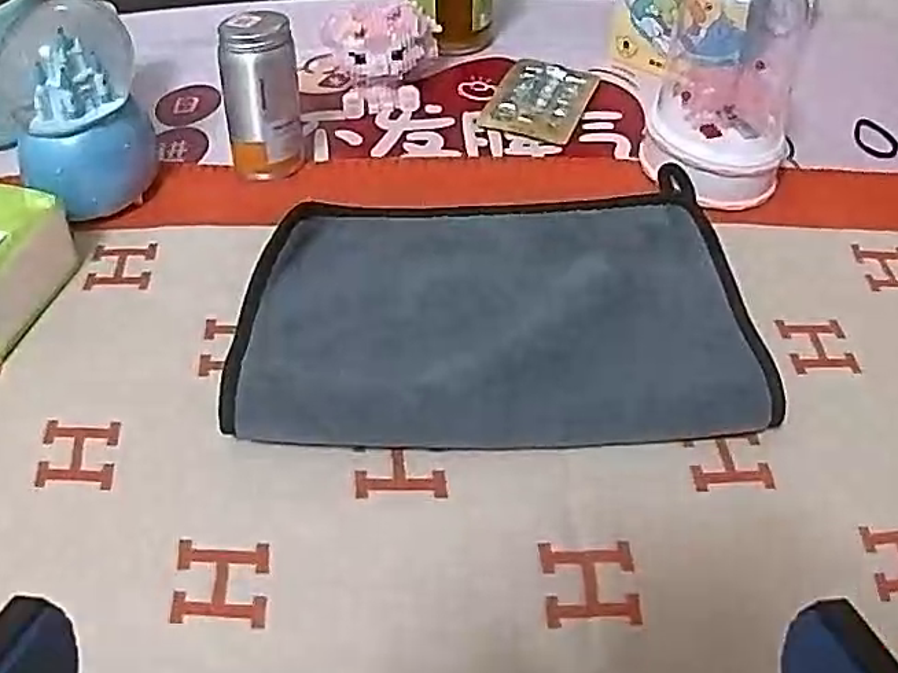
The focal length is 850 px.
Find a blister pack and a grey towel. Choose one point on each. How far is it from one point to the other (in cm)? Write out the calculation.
Blister pack: at (537, 98), depth ~ 65.0 cm
Grey towel: at (496, 322), depth ~ 47.2 cm
Offset in the image plane ~ 19.7 cm
Depth offset = 65.0 - 47.2 = 17.8 cm
Total distance = sqrt(offset in the image plane**2 + depth offset**2) = sqrt(19.7**2 + 17.8**2) = 26.6 cm
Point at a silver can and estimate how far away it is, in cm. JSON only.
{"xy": [261, 98], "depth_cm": 54.0}
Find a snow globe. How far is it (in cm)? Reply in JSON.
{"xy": [78, 117], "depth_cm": 51.8}
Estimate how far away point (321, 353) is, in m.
0.457
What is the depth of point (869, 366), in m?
0.470
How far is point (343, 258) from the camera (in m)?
0.513
